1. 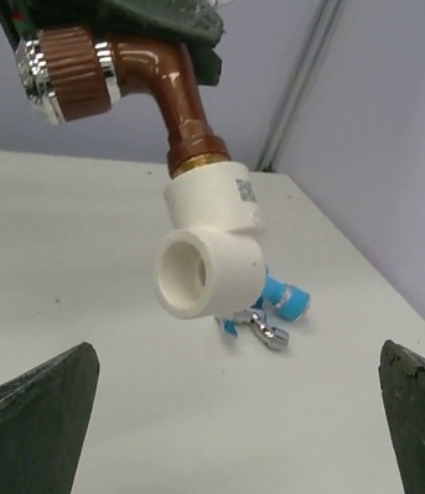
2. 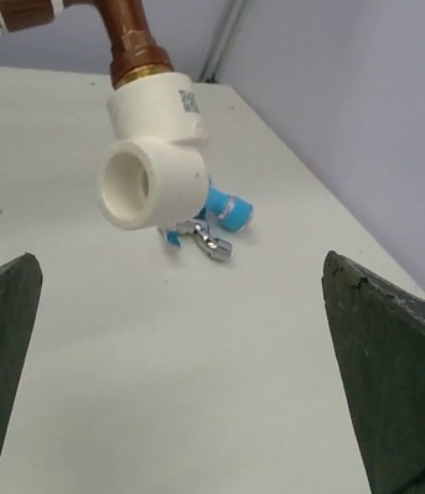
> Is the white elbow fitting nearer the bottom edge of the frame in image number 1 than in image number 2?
Yes.
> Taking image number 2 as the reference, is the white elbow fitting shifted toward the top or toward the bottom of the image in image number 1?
Toward the bottom.
